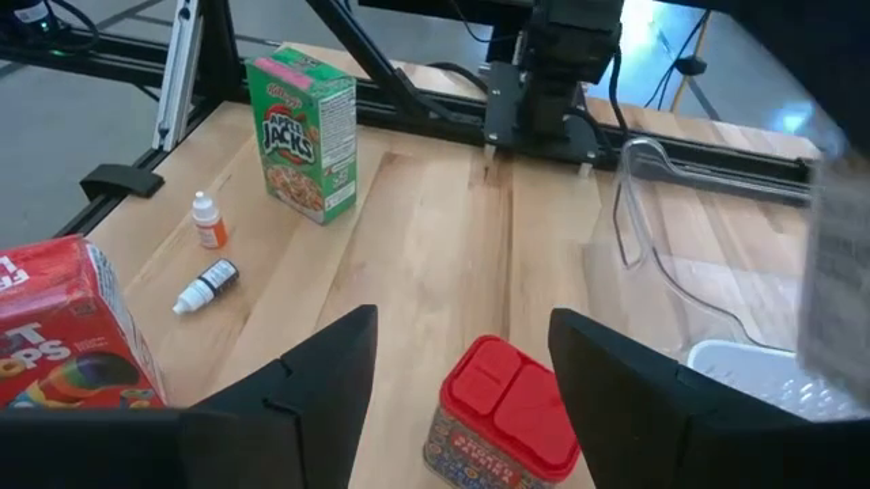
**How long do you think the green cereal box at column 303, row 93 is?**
Somewhere around 4.9 in.

